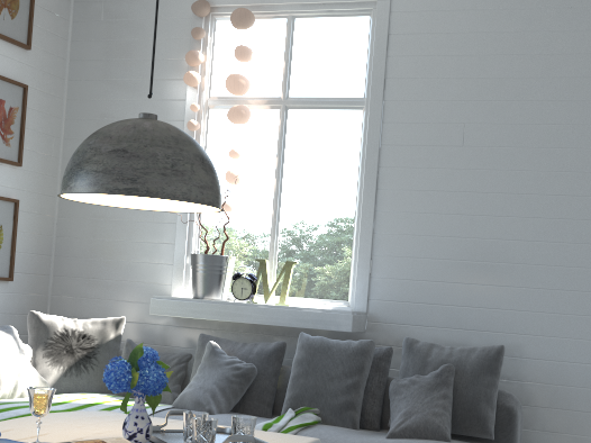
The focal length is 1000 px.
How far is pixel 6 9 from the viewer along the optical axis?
6989mm

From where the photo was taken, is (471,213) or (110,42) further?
(110,42)

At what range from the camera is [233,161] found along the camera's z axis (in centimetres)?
718

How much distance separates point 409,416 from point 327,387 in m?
0.60

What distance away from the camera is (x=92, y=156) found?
11.4 feet

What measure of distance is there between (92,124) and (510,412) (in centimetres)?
378

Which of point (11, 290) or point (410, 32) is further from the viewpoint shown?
point (11, 290)

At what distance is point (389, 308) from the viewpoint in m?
6.57

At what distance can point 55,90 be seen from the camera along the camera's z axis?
7.57 meters

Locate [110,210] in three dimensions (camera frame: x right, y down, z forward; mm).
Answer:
(-1364, -75, 7438)

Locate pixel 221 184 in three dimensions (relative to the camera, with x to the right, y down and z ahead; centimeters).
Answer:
(-53, -26, 720)

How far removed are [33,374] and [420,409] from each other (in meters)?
2.48

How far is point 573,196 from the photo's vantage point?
6.20m

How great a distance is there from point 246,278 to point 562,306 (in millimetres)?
2076

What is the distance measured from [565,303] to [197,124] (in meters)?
2.84

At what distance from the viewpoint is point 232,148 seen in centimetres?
719

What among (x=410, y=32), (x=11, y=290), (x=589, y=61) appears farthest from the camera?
(x=11, y=290)

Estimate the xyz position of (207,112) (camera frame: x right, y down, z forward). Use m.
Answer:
(-0.63, -0.78, 7.28)

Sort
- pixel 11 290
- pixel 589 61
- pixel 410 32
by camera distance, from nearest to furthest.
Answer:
pixel 589 61 < pixel 410 32 < pixel 11 290

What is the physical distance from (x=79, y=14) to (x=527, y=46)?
11.1ft

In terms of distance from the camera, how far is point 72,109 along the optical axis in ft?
25.1

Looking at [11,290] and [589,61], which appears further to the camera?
[11,290]

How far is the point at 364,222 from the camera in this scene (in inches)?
263
